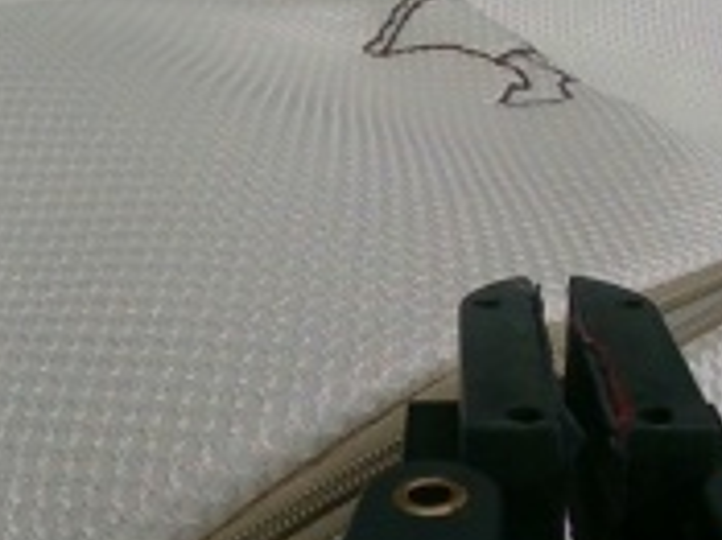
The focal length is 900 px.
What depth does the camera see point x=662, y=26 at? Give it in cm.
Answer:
Roughly 34.9 cm from the viewpoint.
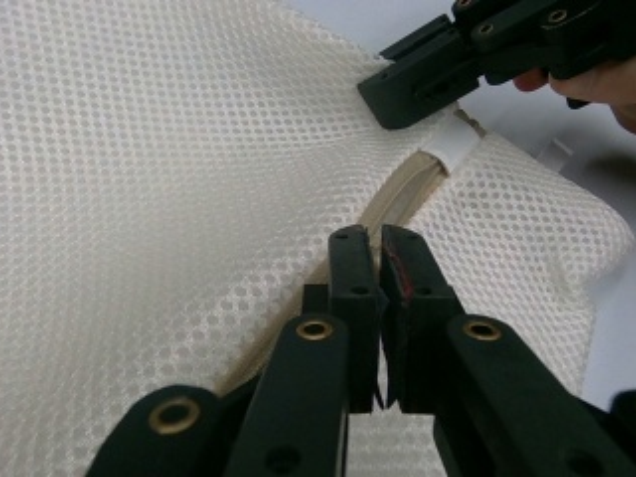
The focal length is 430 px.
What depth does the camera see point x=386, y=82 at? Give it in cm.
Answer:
Roughly 16.5 cm from the viewpoint.
